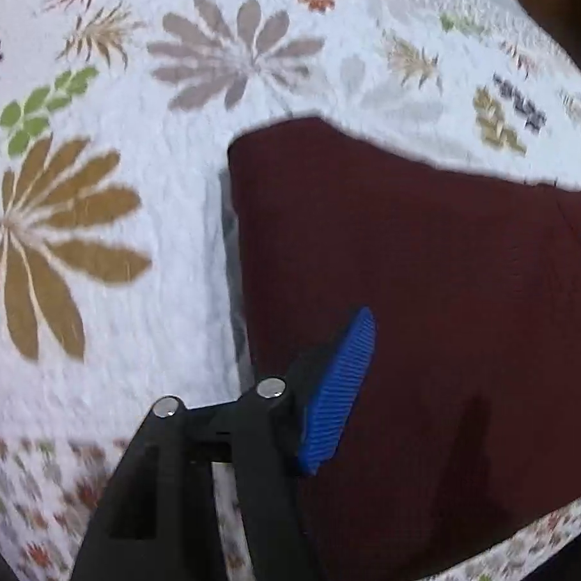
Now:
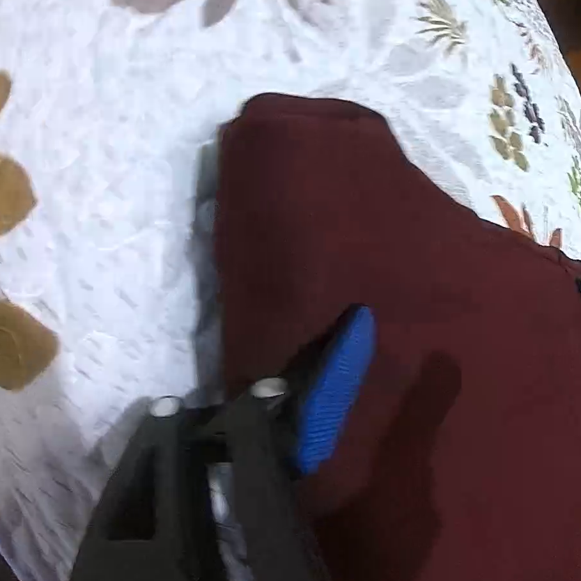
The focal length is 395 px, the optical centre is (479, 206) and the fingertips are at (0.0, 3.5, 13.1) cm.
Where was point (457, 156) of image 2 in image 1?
[444, 153]
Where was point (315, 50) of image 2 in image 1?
[304, 108]
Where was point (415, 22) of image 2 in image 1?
[385, 70]
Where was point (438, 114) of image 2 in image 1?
[418, 127]
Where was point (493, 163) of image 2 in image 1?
[485, 154]
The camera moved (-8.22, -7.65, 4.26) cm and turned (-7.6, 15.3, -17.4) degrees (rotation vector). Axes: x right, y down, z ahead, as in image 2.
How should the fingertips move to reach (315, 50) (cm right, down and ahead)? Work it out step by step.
Match in image 1: (304, 108)
Lens distortion: noticeable, but triangulation still works here
Corrected for the turn = (304, 108) rotated by (7.6, -15.3, 17.4) degrees = (202, -50)
Shift in x = 202 - 315 = -113 px
Pixels from centre = 202 - 479 = -277 px
Depth = (focal length * move right - pixels from centre * move ahead) / shift = (395 * (-8.22) - (-277) * 4.26) / (-113) = (-3246.9 - (-1180.02)) / (-113) = -2066.88 / (-113) = 18.3 cm
Right of the camera ~ -8.7 cm
Down from the camera ~ -8.3 cm
From the fingertips = (right, down, depth) - fingertips = (-8.7, -8.3, 18.3) - (0.0, 3.5, 13.1) = (-8.7, -11.8, 5.2) cm
If I closed now, would that point be between the fingertips? no
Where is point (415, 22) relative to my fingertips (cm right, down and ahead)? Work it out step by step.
Match in image 1: (385, 70)
Lens distortion: noticeable, but triangulation still works here
Corrected for the turn = (385, 70) rotated by (7.6, -15.3, 17.4) degrees = (318, -52)
Shift in x = 318 - 415 = -97 px
Pixels from centre = 318 - 479 = -161 px
Depth = (focal length * move right - pixels from centre * move ahead) / shift = (395 * (-8.22) - (-161) * 4.26) / (-97) = (-3246.9 - (-685.86)) / (-97) = -2561.04 / (-97) = 26.4 cm
Right of the camera ~ -4.7 cm
Down from the camera ~ -13.5 cm
From the fingertips = (right, down, depth) - fingertips = (-4.7, -13.5, 26.4) - (0.0, 3.5, 13.1) = (-4.7, -17.0, 13.3) cm
If I closed now, would that point be between the fingertips? no
